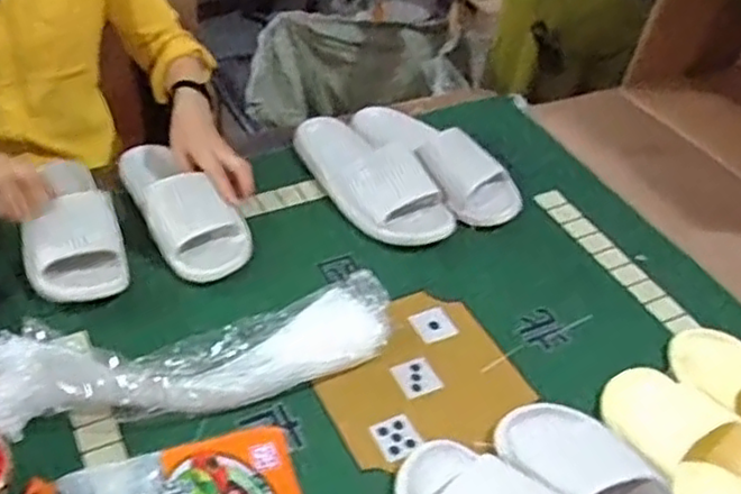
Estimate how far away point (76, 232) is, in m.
0.892
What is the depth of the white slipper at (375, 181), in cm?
102.6
